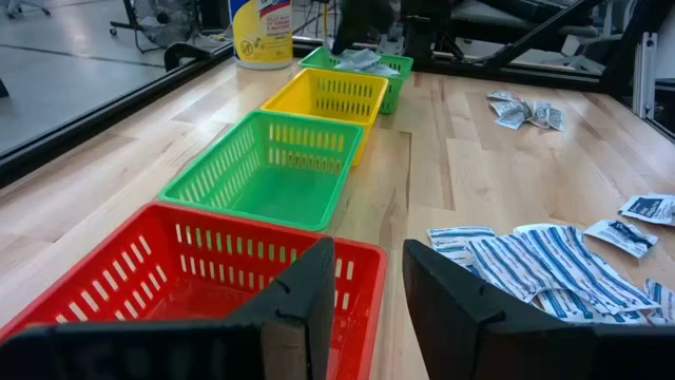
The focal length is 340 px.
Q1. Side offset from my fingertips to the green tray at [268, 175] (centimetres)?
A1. Looks like 9.1 centimetres left.

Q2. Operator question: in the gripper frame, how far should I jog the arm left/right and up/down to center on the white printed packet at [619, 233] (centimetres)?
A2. It's 25.6 centimetres right and 9.1 centimetres down.

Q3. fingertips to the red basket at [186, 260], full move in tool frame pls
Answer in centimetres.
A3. Move 12.6 centimetres left, 7.8 centimetres down and 12.5 centimetres forward.

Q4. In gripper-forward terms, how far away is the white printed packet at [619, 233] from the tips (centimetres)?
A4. Still 19.4 centimetres.

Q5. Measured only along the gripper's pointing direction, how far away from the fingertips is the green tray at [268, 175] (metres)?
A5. 0.266 metres or so.

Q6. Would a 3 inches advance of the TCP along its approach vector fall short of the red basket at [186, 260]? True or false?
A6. True.

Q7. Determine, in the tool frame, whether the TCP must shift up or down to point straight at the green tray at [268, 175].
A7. To aim directly at the green tray at [268, 175], the end effector must shift, in its own frame, down.

